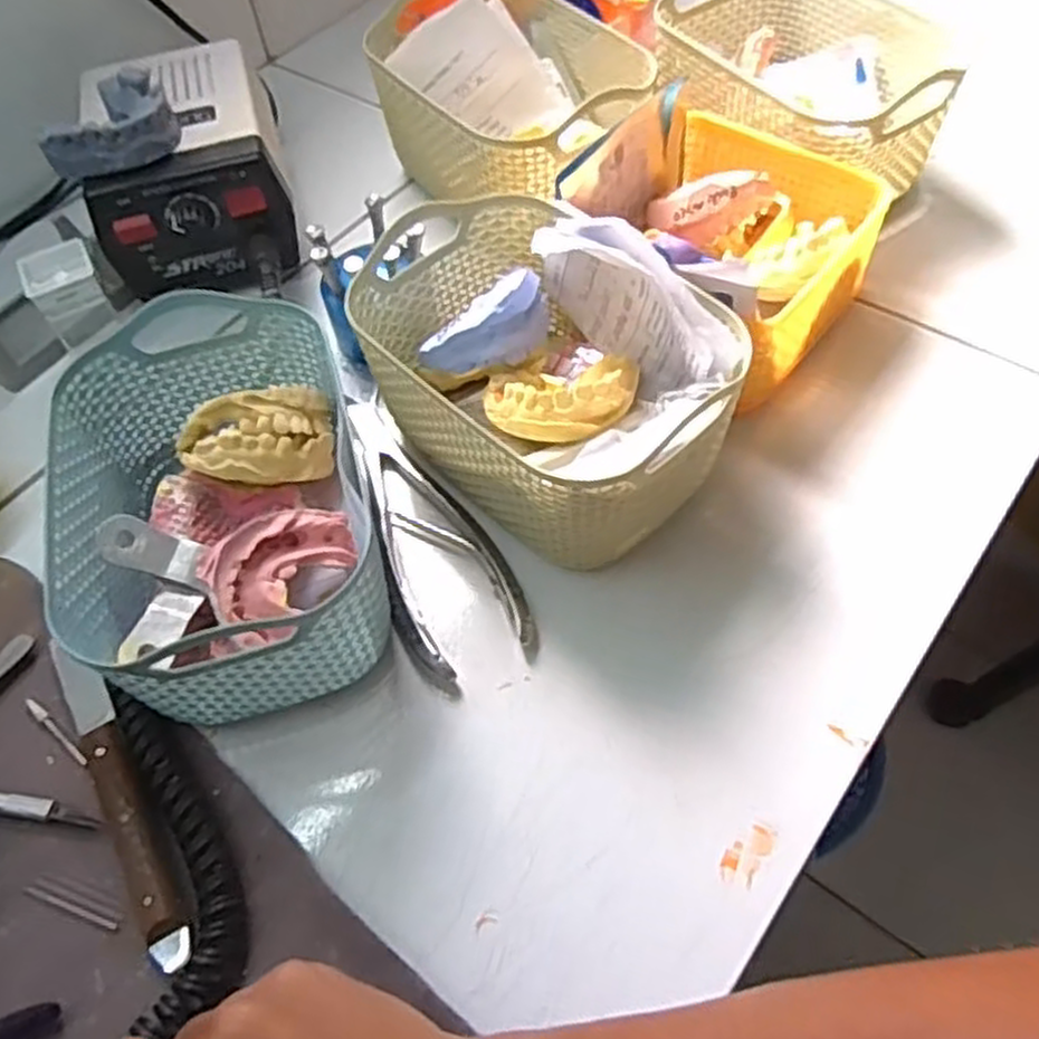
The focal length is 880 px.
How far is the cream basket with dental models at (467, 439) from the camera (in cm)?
41.2
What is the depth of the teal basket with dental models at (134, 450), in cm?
38.5
